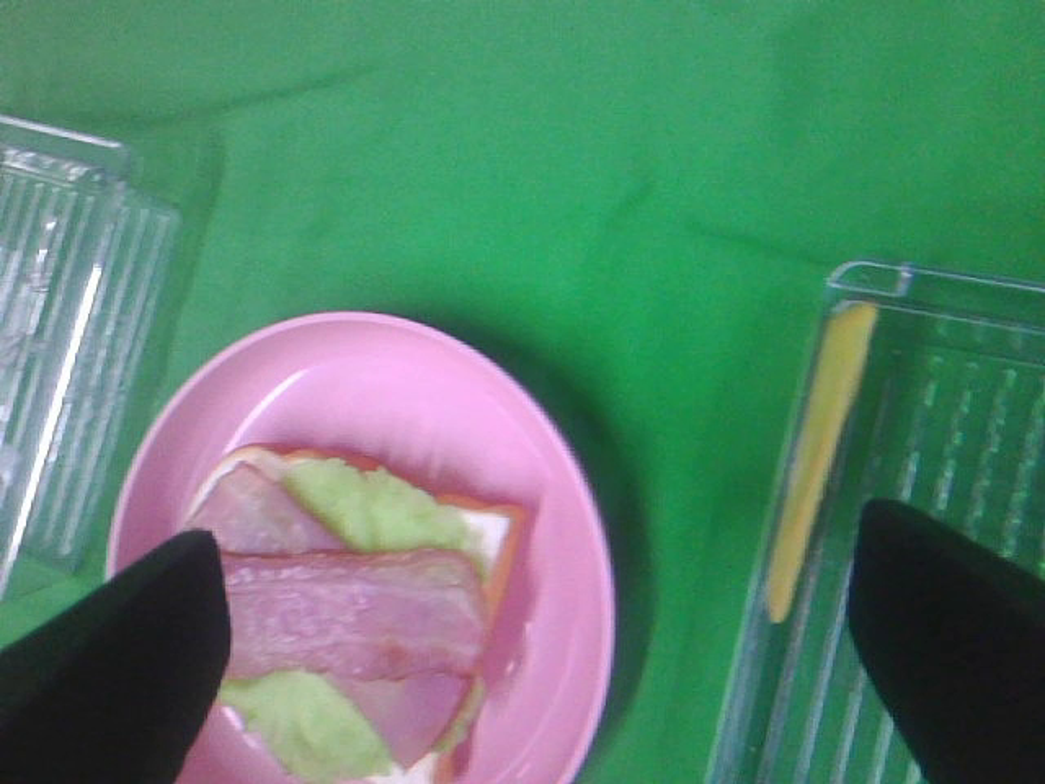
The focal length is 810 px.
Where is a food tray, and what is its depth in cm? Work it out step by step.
Position in the image: (85, 244)
Edge pixels: (88, 136), (88, 538)
Size in the image = 538 - 136 = 402 px
Real size ≈ 17.9 cm
Depth = focal length × real size / size in the image = 810 × 17.9 / 402 = 36.1 cm
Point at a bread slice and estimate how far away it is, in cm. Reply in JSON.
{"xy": [495, 523], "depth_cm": 28.9}
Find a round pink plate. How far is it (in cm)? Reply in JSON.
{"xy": [382, 387], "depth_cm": 32.6}
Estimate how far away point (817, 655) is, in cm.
27.7
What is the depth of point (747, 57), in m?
0.30
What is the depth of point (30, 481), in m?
0.38
